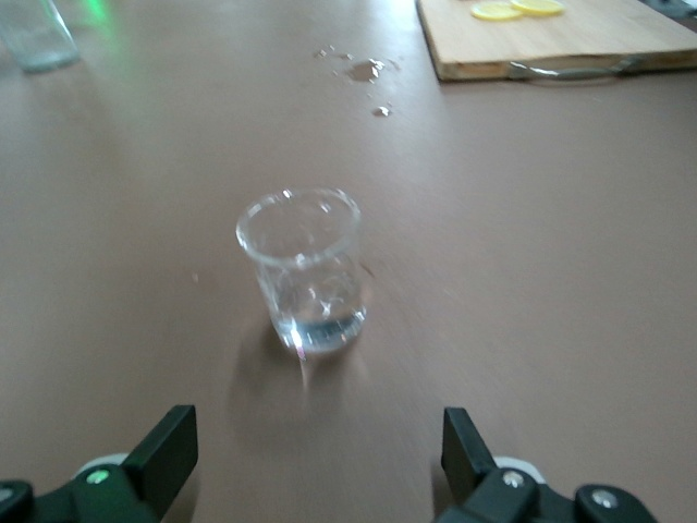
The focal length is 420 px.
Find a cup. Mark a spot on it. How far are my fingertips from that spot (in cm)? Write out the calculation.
Where the fingertips would meet: pixel (323, 416), depth ≈ 16.4 cm
Cup: pixel (298, 234), depth ≈ 24.9 cm
Ahead = object depth - fingertip depth = 24.9 - 16.4 = 8.5 cm
Right of the fingertips ≈ -2.0 cm
Down from the fingertips ≈ -7.7 cm
Total distance = √(ahead² + right² + down²) = √(8.5² + (-2.0)² + (-7.7)²) = 11.6 cm
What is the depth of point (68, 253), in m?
0.253
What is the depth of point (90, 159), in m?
0.337
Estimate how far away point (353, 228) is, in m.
0.247
